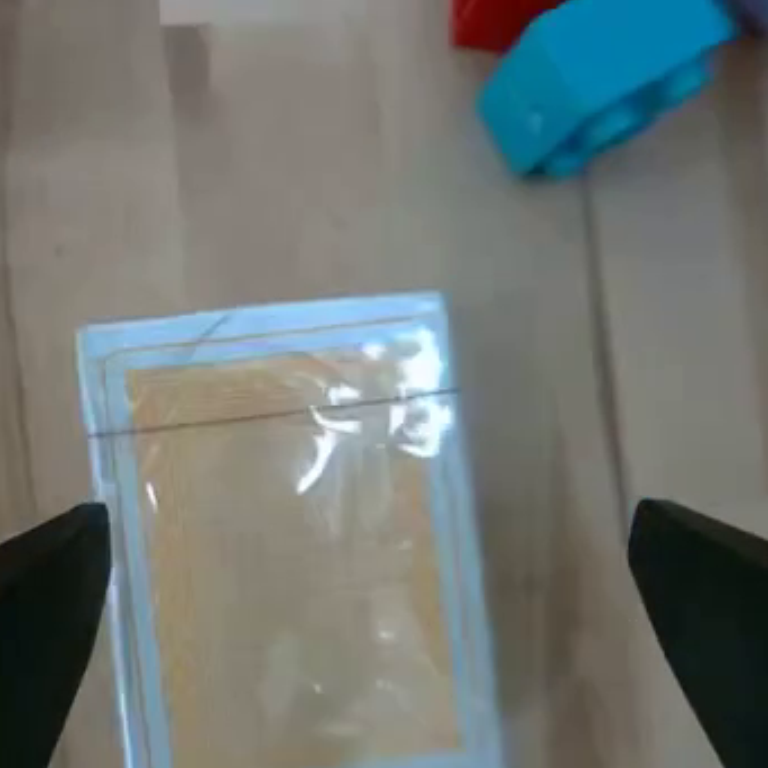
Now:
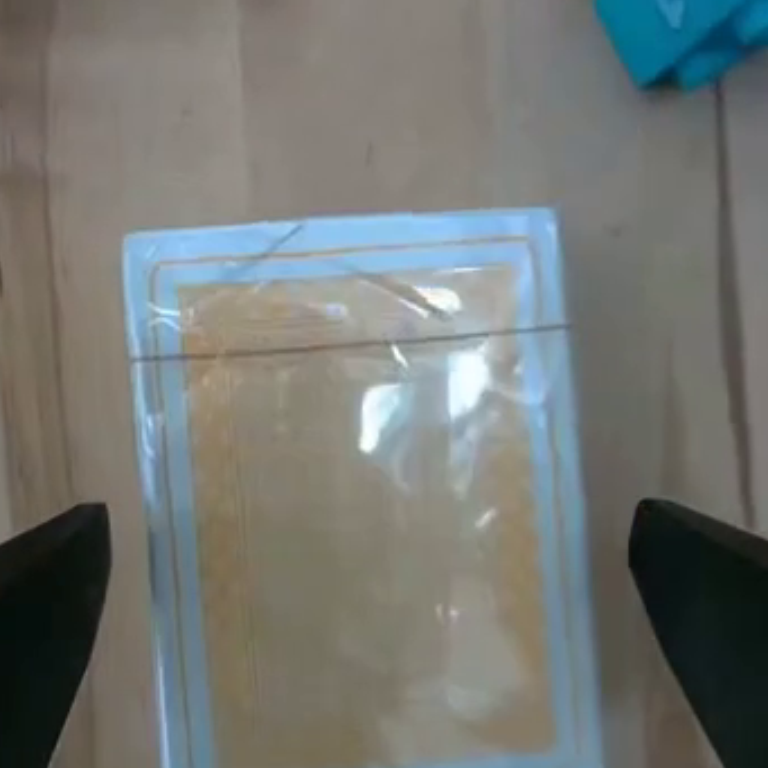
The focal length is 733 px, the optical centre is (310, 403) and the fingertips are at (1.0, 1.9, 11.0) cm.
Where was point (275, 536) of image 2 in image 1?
[218, 581]
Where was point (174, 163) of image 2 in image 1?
[120, 259]
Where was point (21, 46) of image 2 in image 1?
out of view
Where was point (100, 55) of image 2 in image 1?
[52, 160]
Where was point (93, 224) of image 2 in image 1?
[50, 311]
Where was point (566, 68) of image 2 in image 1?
[454, 166]
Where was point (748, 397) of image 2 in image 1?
[623, 438]
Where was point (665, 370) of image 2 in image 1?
[552, 420]
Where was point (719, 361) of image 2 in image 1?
[596, 409]
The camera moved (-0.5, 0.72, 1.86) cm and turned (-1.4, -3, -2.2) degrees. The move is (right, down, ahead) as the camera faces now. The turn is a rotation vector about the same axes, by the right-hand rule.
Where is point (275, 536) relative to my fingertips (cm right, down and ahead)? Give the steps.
In image 1: (218, 581)
Lens distortion: small
Corrected for the turn = (218, 581) rotated by (1.4, 3, 2.2) degrees = (251, 558)
Shift in x = 251 - 275 = -24 px
Pixels from centre = 251 - 310 = -59 px
Depth = (focal length · move right - pixels from centre · move ahead) / shift = (733 · (-0.5) - (-59) · 1.86) / (-24) = (-366.5 - (-109.74)) / (-24) = -256.76 / (-24) = 10.7 cm
Right of the camera = (x - centre x) · depth / focal length = (275 - 310) · 10.7 / 733 = -0.5 cm
Down from the camera = (y - centre y) · depth / focal length = (536 - 403) · 10.7 / 733 = 1.9 cm
From the fingertips = (right, down, depth) - fingertips = (-0.5, 1.9, 10.7) - (1.0, 1.9, 11.0) = (-1.5, 0.0, -0.3) cm
Would closing now pinch that exact spot? yes
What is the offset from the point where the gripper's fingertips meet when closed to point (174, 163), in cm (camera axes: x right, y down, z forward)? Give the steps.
In image 1: (120, 259)
Lens distortion: small
Corrected for the turn = (120, 259) rotated by (1.4, 3, 2.2) degrees = (166, 236)
Shift in y = 236 - 163 = 73 px
Pixels from centre = 236 - 403 = -167 px
Depth = (focal length · move down - pixels from centre · move ahead) / shift = (733 · 0.72 - (-167) · 1.86) / 73 = (527.76 - (-310.62)) / 73 = 838.38 / 73 = 11.5 cm
Right of the camera = (x - centre x) · depth / focal length = (174 - 310) · 11.5 / 733 = -2.1 cm
Down from the camera = (y - centre y) · depth / focal length = (163 - 403) · 11.5 / 733 = -3.8 cm
From the fingertips = (right, down, depth) - fingertips = (-2.1, -3.8, 11.5) - (1.0, 1.9, 11.0) = (-3.1, -5.7, 0.5) cm
Would closing now pinch that exact spot? no
